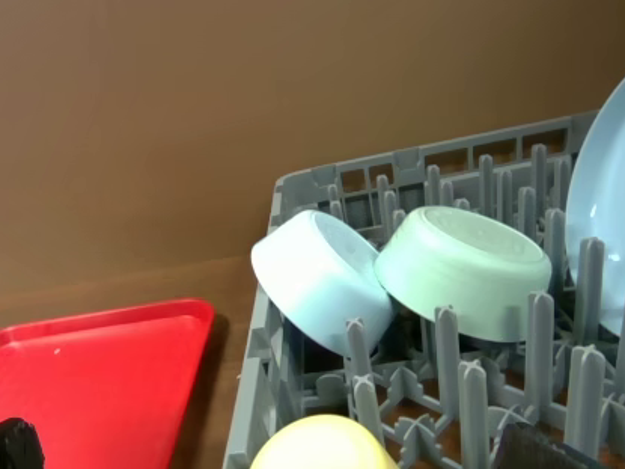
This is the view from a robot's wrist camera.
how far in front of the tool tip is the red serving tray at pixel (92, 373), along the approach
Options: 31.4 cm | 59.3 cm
31.4 cm
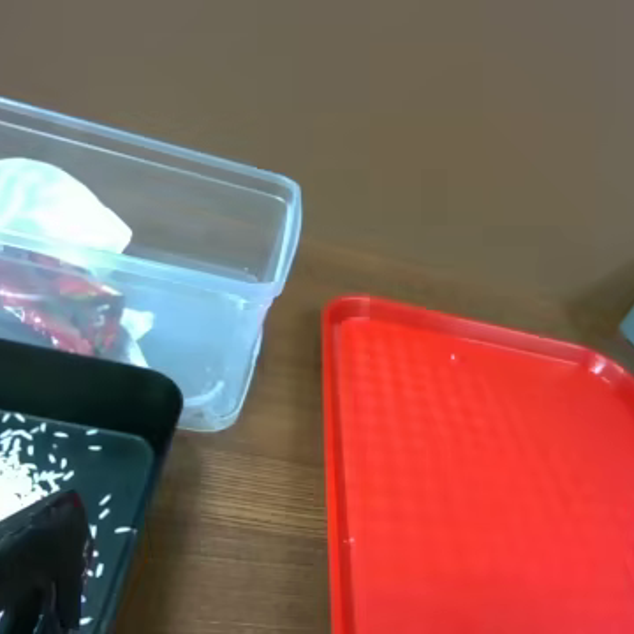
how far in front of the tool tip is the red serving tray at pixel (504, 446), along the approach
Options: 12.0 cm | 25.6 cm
25.6 cm
